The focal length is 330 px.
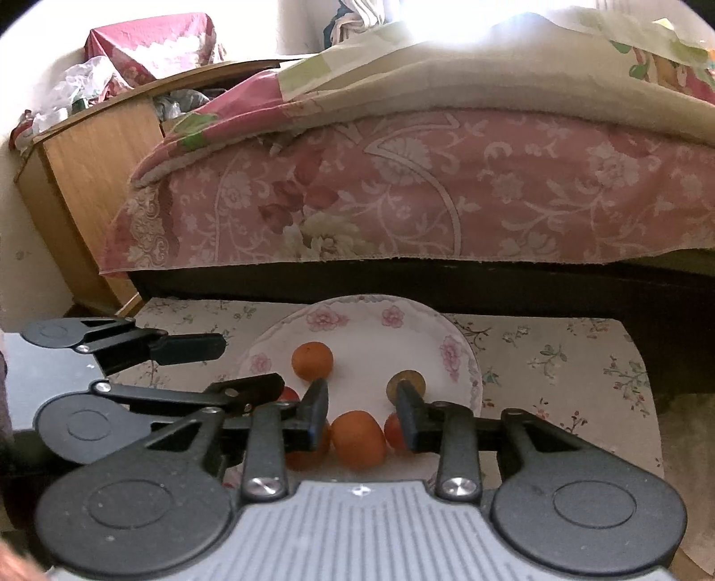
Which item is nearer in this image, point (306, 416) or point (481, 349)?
point (306, 416)

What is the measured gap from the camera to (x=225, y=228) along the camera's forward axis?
0.32 metres

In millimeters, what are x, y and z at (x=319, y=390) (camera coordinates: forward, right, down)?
(123, -15, 30)

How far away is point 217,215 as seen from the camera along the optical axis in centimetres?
31.7

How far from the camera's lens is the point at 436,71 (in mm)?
189

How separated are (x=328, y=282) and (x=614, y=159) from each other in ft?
0.87

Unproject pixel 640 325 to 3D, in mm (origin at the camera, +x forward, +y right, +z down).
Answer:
(218, 248, 14)

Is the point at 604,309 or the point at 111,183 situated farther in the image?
the point at 111,183

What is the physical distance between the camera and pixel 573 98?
16.6 cm

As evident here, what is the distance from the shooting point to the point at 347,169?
0.25 meters

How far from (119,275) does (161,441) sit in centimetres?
48.4

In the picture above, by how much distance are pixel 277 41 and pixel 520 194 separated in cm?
238.8

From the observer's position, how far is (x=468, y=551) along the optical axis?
40 mm

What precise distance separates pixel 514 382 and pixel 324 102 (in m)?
0.25

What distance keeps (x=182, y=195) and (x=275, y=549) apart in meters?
0.39

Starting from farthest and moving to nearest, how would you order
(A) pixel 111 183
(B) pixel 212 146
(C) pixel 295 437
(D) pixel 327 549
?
(A) pixel 111 183
(B) pixel 212 146
(C) pixel 295 437
(D) pixel 327 549

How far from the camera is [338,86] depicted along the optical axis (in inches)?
8.58

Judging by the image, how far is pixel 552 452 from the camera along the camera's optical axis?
6.2cm

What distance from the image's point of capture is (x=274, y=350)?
0.870 ft

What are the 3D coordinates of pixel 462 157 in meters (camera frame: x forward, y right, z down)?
(0.213, 0.073, -0.110)

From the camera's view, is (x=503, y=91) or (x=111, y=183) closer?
(x=503, y=91)

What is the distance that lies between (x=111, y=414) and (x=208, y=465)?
69 millimetres

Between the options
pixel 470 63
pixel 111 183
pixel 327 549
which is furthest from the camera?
pixel 111 183
